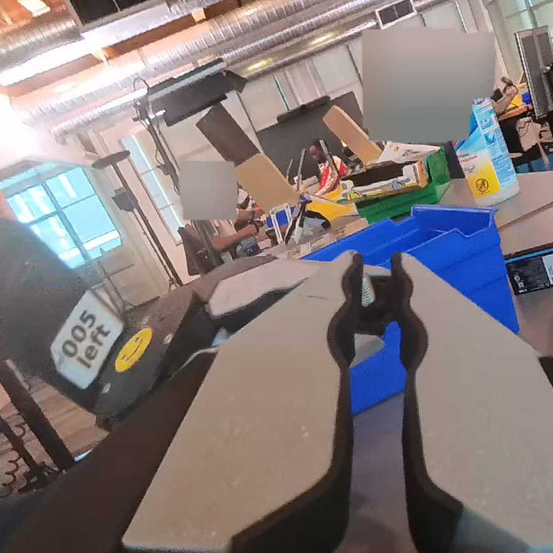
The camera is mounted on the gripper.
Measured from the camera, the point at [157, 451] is 7.9 centimeters away.
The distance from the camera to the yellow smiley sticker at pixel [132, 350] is 27.6 centimeters.
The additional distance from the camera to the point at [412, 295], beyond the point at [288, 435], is 3.2 centimeters.
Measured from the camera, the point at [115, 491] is 7.4 centimeters away.
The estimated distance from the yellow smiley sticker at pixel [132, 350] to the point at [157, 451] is 20.4 centimeters.
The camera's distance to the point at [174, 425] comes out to 8.4 centimeters.
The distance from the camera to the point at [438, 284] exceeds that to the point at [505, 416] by 3.7 centimeters.
